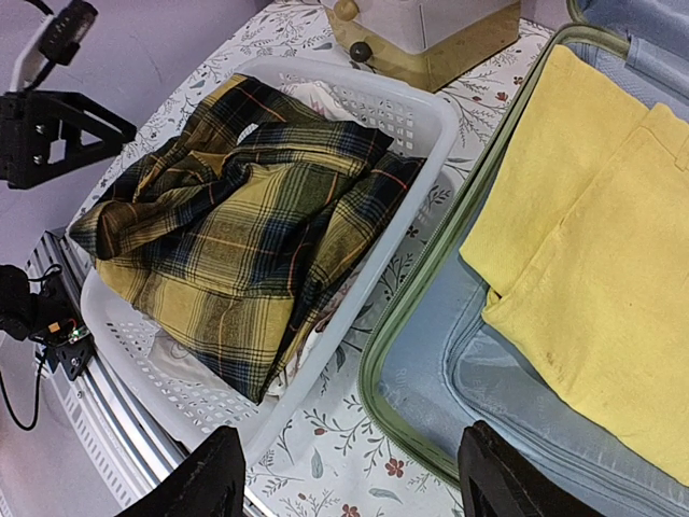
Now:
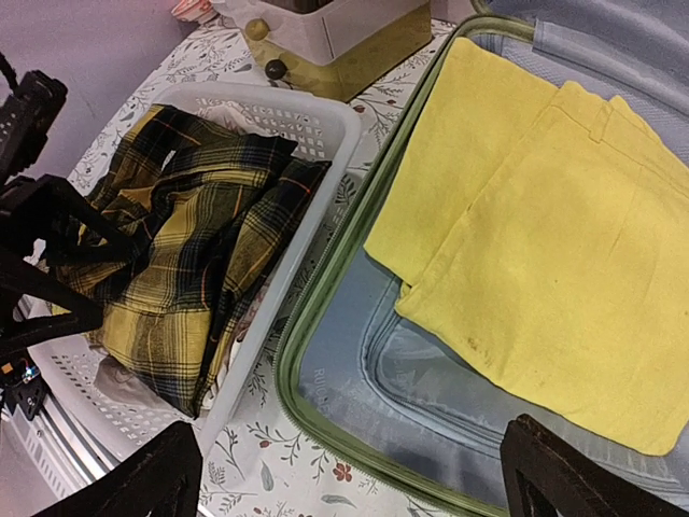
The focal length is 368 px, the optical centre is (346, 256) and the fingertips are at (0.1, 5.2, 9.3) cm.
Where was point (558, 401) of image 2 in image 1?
[616, 423]
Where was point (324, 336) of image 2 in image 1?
[410, 336]
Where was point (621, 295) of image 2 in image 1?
[688, 326]
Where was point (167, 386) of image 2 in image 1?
[235, 370]
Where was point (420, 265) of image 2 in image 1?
[512, 275]
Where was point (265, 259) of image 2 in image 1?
[357, 252]
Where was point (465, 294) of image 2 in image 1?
[550, 308]
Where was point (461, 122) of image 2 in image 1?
[557, 132]
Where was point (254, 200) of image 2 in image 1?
[346, 190]
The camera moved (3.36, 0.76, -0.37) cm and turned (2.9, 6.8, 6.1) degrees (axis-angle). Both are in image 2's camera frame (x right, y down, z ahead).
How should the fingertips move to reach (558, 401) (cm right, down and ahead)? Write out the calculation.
Match in image 1: (616, 423)
Lens distortion: too large to triangulate
Depth by eye: about 21.7 cm
Right of the camera: about 15.0 cm
Down from the camera: about 10.2 cm
From the fingertips = (right, down, depth) - fingertips = (15.0, 10.2, 21.7) - (0.1, 5.2, 9.3) = (14.9, 5.0, 12.4) cm
Would the fingertips close on that exact spot? no
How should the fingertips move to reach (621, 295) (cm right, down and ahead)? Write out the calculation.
Match in image 1: (688, 326)
Lens distortion: too large to triangulate
Depth by eye: about 22.2 cm
Right of the camera: about 20.7 cm
Down from the camera: about 2.9 cm
From the fingertips = (right, down, depth) - fingertips = (20.7, 2.9, 22.2) - (0.1, 5.2, 9.3) = (20.6, -2.3, 12.9) cm
Would the fingertips close on that exact spot? no
